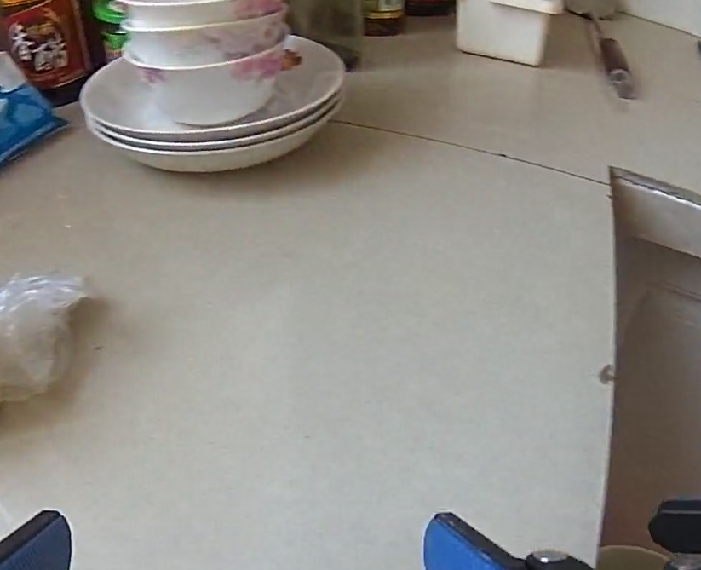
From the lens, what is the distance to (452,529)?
0.123 m

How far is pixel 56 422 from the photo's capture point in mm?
248

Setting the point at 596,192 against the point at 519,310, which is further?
the point at 596,192

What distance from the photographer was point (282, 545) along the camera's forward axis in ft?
0.701

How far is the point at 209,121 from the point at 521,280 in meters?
0.215

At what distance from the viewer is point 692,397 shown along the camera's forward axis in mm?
605

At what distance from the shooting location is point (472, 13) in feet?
1.848

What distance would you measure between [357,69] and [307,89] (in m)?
0.135

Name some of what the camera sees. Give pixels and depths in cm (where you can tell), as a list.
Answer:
- crumpled clear plastic wrapper (35, 331)
- white lidded box (508, 8): 54.8 cm
- beige counter (299, 310): 30.8 cm

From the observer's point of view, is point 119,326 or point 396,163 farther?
point 396,163

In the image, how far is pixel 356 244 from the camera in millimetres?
349

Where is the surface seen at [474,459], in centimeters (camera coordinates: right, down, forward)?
(5.1, 6.9, 24.8)

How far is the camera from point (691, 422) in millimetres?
624

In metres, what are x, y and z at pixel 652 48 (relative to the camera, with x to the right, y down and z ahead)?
(0.389, -0.305, 0.703)

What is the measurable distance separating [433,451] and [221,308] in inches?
4.94

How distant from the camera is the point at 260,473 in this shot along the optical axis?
0.237 m

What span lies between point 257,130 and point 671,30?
2.478ft

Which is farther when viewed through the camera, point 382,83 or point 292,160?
point 382,83
